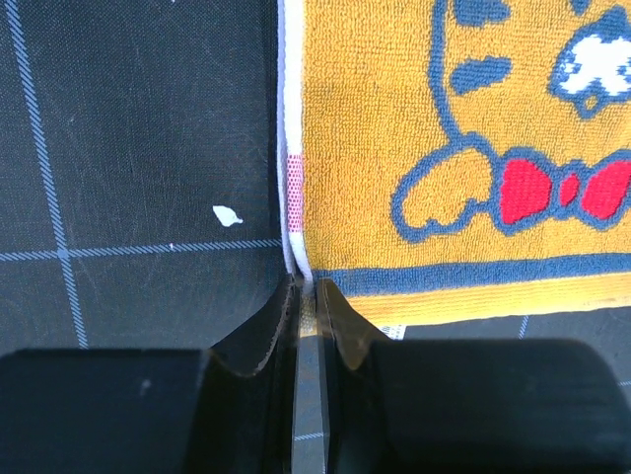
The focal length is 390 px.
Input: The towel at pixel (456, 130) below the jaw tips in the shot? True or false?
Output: False.
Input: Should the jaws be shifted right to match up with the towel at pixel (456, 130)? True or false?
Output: true
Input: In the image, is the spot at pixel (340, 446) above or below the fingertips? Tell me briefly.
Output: The spot at pixel (340, 446) appears below the fingertips in the image.
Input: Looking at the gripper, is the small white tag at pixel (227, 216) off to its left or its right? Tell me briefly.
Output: Easy: left.
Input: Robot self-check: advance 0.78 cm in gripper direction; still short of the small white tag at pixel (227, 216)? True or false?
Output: true
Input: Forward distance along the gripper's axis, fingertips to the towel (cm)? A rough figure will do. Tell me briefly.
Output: 4 cm.
